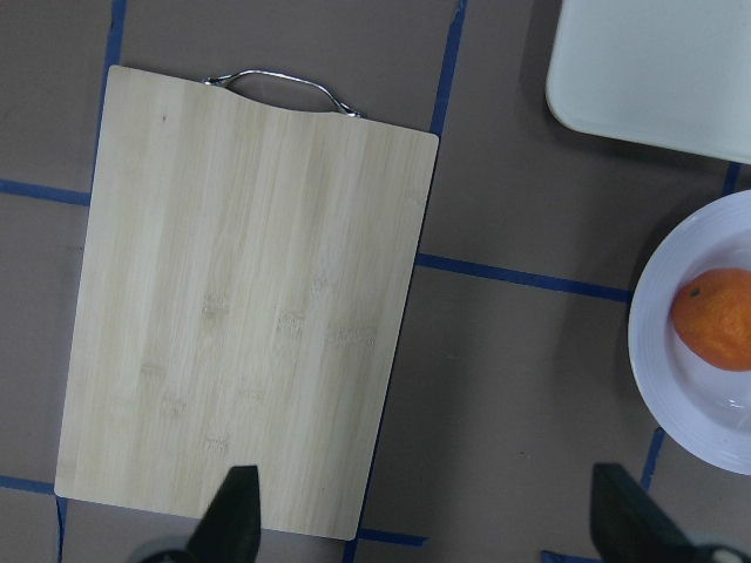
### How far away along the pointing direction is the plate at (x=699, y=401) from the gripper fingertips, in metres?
About 0.273m.

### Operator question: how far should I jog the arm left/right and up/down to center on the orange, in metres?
0.228m right, 0.012m up.

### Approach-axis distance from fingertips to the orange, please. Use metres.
About 0.235m.

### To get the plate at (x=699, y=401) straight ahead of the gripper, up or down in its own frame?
Down.

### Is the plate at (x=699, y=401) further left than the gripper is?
No.

